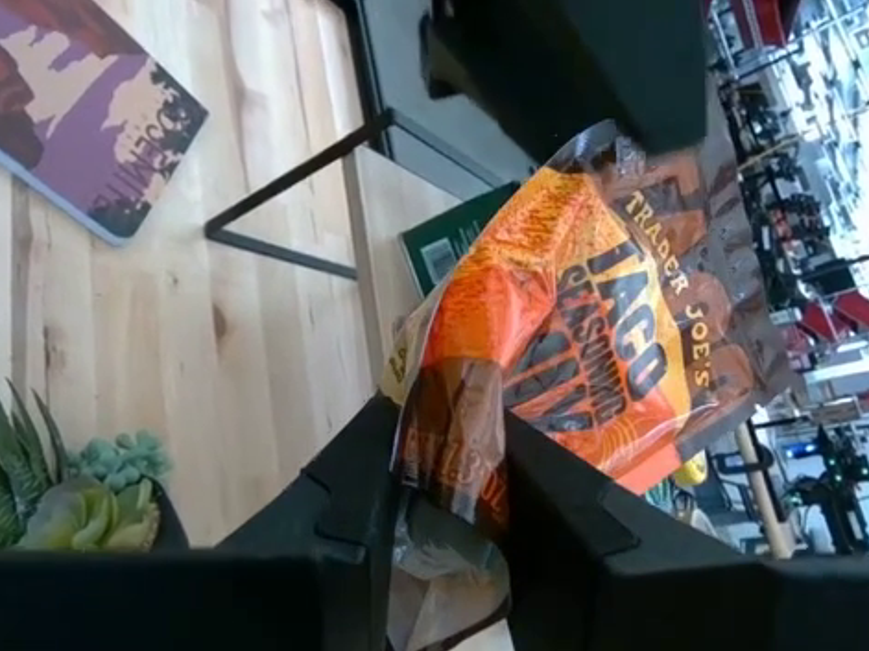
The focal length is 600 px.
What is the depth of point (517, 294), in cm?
10.0
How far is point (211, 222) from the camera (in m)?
0.439
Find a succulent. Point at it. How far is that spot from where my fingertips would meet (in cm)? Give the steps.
Where the fingertips would meet: pixel (441, 426), depth ≈ 10.9 cm
Succulent: pixel (124, 460), depth ≈ 29.5 cm
Forward = object depth − fingertip depth = 29.5 − 10.9 = 18.6 cm
Right of the fingertips ≈ -13.9 cm
Down from the fingertips ≈ 4.9 cm
Distance = √(forward² + right² + down²) = √(18.6² + (-13.9)² + 4.9²) = 23.7 cm
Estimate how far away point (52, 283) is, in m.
0.343
